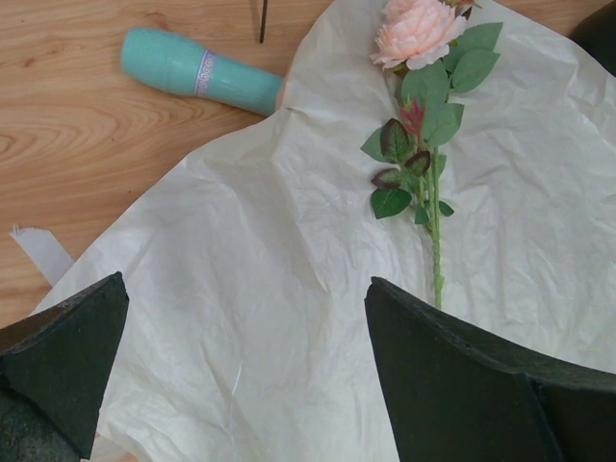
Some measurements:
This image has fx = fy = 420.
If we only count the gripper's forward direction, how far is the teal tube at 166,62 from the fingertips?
21.9 cm

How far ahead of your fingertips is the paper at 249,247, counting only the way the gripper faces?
10.2 cm

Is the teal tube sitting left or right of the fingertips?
Left

